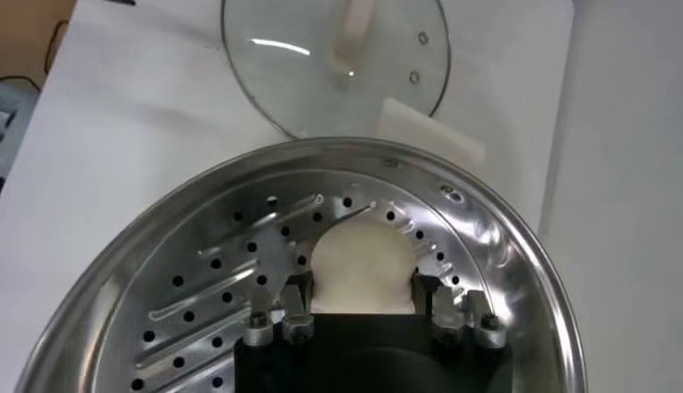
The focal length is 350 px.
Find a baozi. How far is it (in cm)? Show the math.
Pixel: (362, 262)
Opposite edges: (311, 264), (414, 264)
Apparent size = 414 - 311 = 103 px
Physical size ~ 6.5 cm
Depth = focal length * physical size / apparent size = 350 * 6.5 / 103 = 22.1 cm
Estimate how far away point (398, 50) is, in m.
0.438
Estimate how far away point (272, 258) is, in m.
0.246
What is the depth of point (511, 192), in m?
0.473
